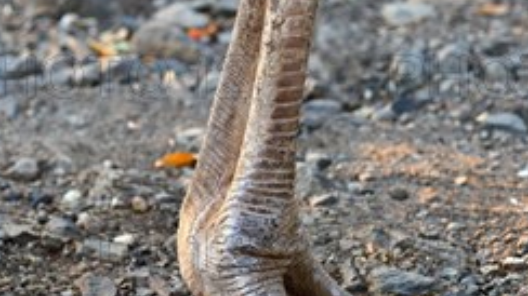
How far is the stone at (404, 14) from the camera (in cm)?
670.3
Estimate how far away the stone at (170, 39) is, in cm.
643.4
